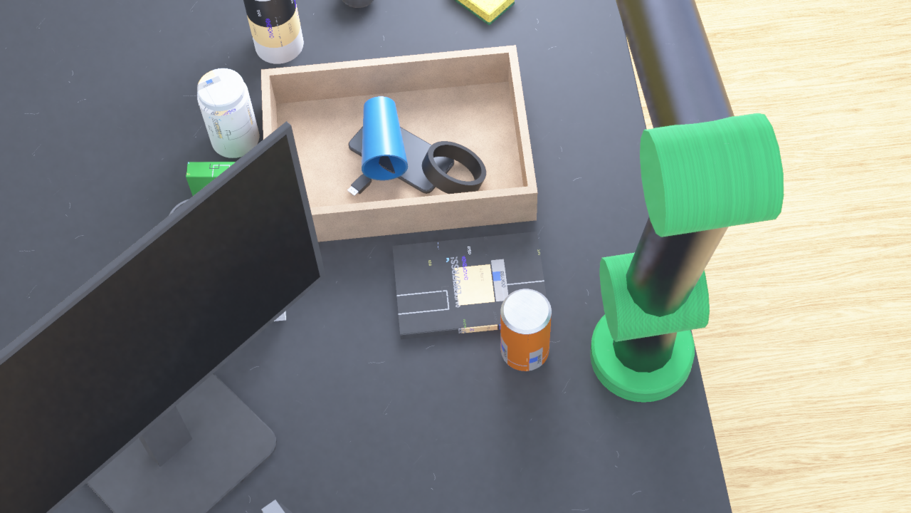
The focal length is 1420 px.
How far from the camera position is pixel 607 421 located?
188.8cm

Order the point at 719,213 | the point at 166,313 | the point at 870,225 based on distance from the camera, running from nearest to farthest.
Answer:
the point at 719,213 → the point at 166,313 → the point at 870,225

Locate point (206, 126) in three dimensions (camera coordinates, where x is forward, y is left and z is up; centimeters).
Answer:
(206.3, 36.3, 18.9)

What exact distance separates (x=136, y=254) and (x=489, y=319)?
2.006 feet

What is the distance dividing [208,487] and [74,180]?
0.543 meters

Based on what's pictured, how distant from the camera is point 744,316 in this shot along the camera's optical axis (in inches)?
105.74

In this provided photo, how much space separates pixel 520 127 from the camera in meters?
2.034

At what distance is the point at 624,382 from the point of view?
1.877 metres

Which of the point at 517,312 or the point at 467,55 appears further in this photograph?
the point at 467,55

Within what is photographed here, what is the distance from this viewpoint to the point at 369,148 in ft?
6.681

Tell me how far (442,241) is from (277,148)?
0.501 meters

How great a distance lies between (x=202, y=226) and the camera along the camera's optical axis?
1544mm

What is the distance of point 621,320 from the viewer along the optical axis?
1.723m

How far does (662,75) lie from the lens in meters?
1.421

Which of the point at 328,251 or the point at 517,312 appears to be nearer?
the point at 517,312

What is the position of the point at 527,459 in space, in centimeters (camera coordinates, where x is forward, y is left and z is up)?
(186.5, -9.5, -26.7)

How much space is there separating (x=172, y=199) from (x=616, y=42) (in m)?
0.720
